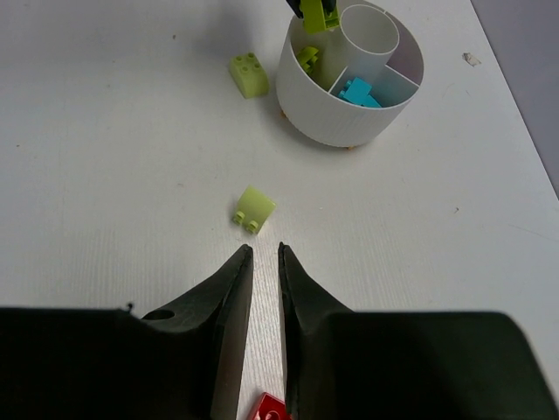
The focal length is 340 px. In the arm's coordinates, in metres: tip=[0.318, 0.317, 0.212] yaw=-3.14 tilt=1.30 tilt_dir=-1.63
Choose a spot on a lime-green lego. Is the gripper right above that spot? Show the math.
Lime-green lego: at (247, 72)
Going straight down, the gripper lands at: (224, 310)
Error right in the picture ≈ 0.004 m
Error up in the picture ≈ 0.265 m
Picture right, in the arm's axes = (cos(yaw), sin(yaw)) = (cos(-3.14), sin(-3.14)) = (-1.000, -0.002)
Picture up, in the arm's axes = (-sin(yaw), cos(yaw)) = (0.002, -1.000)
Move = error right × picture right + error up × picture up = 0.004 × (-1.000, -0.002) + 0.265 × (0.002, -1.000) = (-0.003, -0.265) m
Goal = tip + move = (0.318, 0.317) + (-0.003, -0.265) = (0.315, 0.052) m
Length of the move = √((-0.003)² + (-0.265)²) = 0.265 m
Lined up (within 0.02 m)? 0.265 ≥ 0.02, so no
